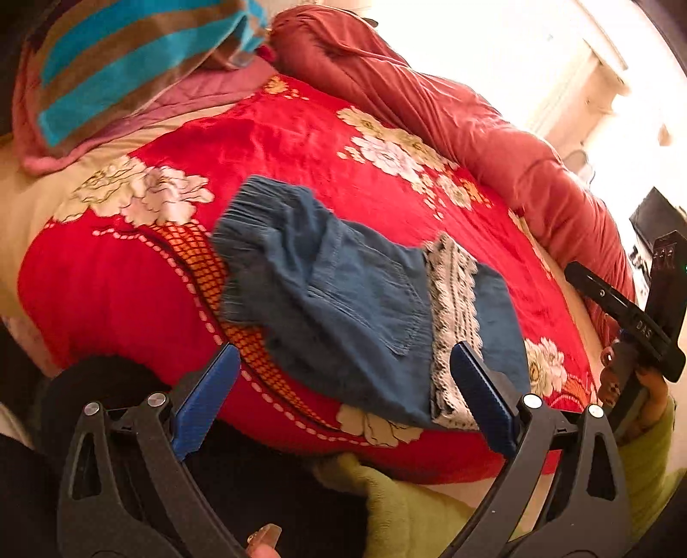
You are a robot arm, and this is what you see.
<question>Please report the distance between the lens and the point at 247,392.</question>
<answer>148 millimetres</answer>
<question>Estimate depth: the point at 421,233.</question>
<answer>347 millimetres</answer>
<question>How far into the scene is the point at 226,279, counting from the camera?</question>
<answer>174 millimetres</answer>
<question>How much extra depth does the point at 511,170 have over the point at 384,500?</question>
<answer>545 millimetres</answer>
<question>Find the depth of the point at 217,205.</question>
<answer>214 millimetres</answer>
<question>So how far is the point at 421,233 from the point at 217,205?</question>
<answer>257 millimetres</answer>
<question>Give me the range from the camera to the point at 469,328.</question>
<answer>240 millimetres</answer>
